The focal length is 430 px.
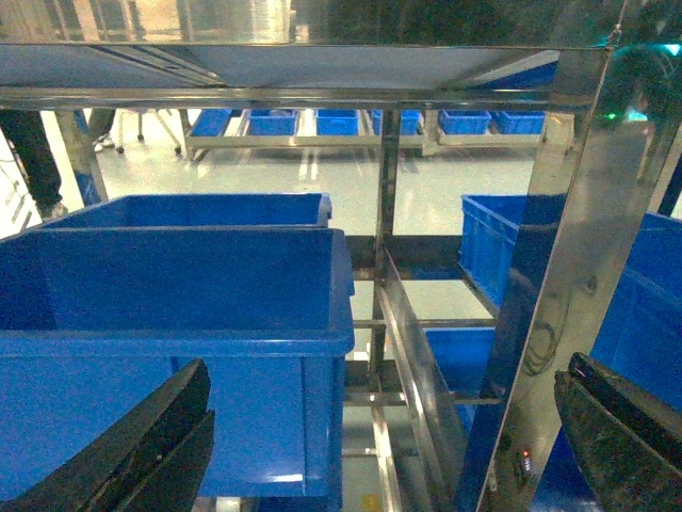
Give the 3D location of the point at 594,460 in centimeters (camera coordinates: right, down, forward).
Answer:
(5.0, 4.0, 8.9)

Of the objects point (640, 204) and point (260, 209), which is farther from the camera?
point (260, 209)

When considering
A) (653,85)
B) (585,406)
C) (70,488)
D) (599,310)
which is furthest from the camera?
(599,310)

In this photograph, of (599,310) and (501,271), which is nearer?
(599,310)

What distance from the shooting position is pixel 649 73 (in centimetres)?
15.7

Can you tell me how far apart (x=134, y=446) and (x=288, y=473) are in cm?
35.0

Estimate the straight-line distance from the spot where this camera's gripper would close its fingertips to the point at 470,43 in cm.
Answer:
11.8

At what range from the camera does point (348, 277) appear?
44.4 cm

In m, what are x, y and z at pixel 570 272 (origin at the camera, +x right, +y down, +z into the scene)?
(0.101, 0.003, 0.197)

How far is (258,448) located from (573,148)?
33.7 cm

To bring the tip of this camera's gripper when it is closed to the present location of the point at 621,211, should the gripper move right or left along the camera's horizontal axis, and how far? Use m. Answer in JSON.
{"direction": "right", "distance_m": 0.098}

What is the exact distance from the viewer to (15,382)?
1.128ft

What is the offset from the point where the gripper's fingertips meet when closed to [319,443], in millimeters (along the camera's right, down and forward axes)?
(-37, 131, 274)

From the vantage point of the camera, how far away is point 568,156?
0.167 meters

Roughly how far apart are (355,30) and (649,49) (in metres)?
0.107

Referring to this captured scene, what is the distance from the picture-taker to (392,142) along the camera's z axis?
0.896 metres

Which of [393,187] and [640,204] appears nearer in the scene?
[640,204]

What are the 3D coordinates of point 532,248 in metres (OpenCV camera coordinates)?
(0.090, -0.009, 0.214)

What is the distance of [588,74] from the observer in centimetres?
16.2

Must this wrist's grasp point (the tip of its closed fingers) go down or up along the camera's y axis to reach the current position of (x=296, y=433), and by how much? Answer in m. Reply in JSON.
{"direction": "down", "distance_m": 0.120}

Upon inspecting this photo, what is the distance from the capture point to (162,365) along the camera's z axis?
1.094 feet

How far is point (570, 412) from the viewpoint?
0.319 ft

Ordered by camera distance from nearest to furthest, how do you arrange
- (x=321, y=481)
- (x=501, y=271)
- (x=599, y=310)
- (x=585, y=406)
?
(x=585, y=406), (x=599, y=310), (x=321, y=481), (x=501, y=271)

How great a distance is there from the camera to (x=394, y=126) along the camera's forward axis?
0.885 meters

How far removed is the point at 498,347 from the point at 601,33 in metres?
0.183

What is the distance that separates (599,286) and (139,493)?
191 mm
